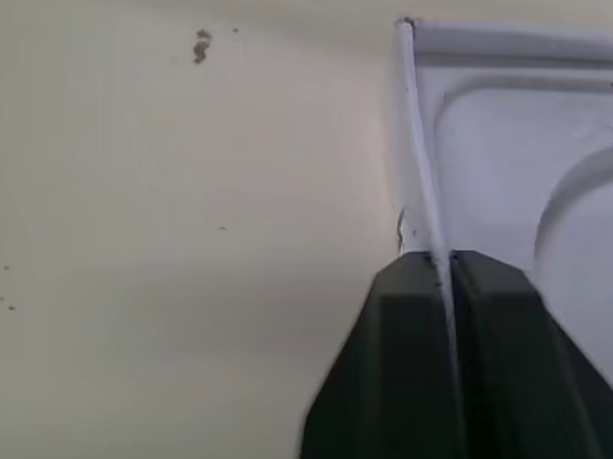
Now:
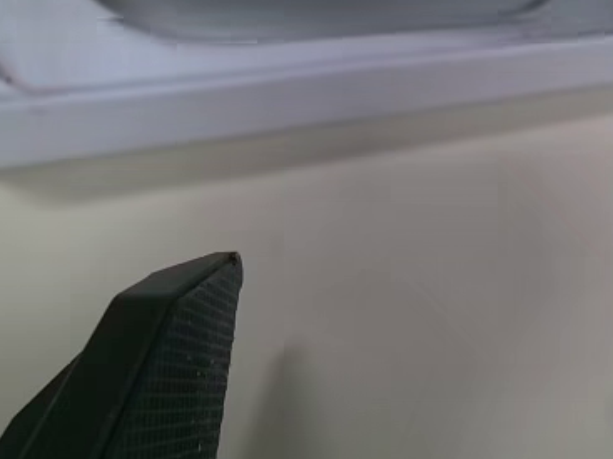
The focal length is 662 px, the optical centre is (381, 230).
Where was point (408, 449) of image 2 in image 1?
out of view
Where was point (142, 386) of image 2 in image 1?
on the gripper
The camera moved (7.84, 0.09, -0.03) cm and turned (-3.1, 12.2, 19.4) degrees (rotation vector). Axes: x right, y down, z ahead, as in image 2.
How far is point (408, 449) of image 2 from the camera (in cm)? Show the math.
In image 1: out of view, so can't triangulate
Depth by eye ≈ 12.4 cm
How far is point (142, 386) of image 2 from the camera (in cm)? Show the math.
In image 1: it moves with the camera, so can't triangulate
Depth by eye ≈ 6.4 cm
